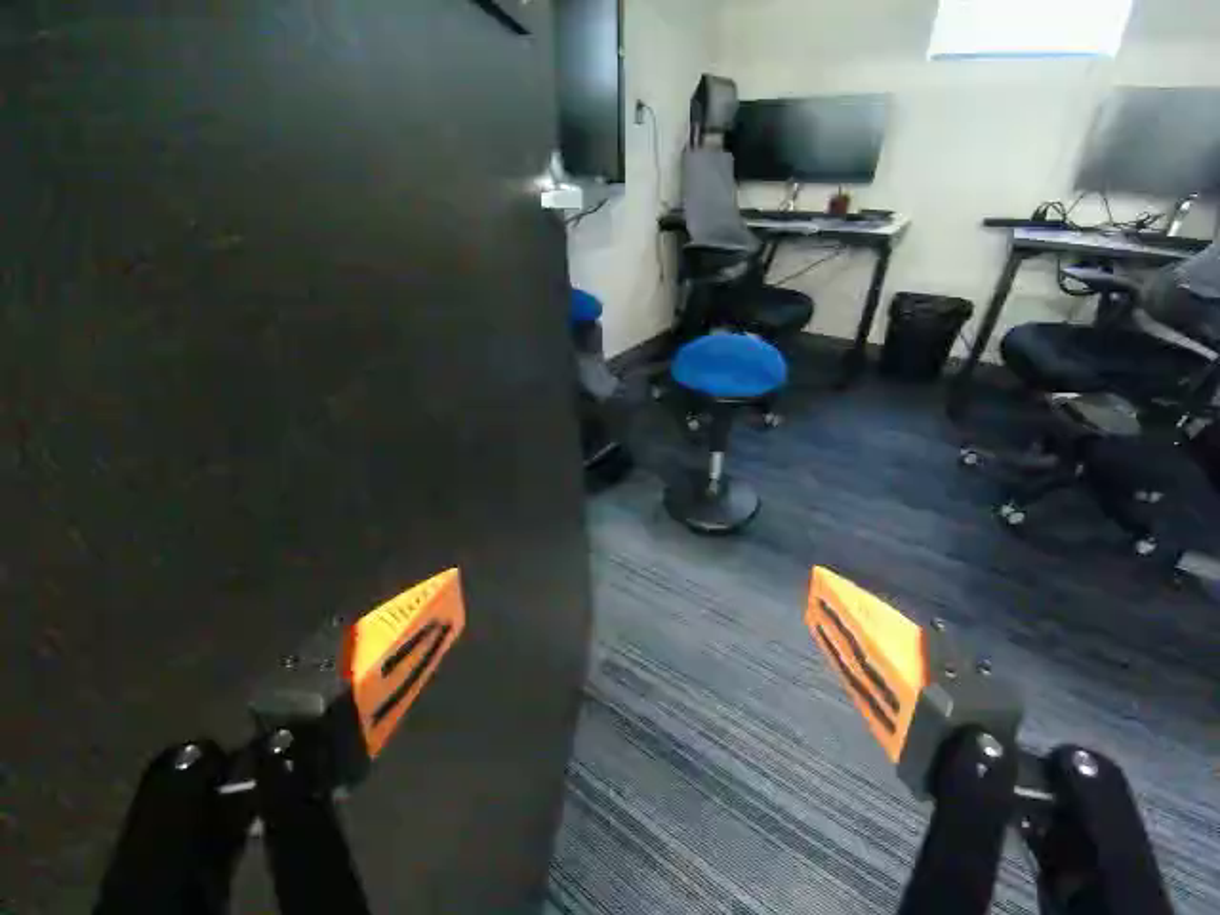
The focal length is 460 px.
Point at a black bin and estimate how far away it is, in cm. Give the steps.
Pixel: (925, 323)
Endpoints: (919, 380), (933, 295)
Size in pixels = √((933 - 919)² + (380 - 295)²) = 86 px
True size ≈ 43.7 cm
Depth = focal length × true size / size in pixels = 460 × 43.7 / 86 = 233.7 cm
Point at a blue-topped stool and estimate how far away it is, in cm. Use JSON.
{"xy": [721, 370], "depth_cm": 125.4}
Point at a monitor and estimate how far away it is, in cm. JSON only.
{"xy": [820, 142], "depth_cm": 229.4}
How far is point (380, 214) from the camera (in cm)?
26.3
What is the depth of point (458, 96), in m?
0.334
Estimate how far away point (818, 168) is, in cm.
236.0
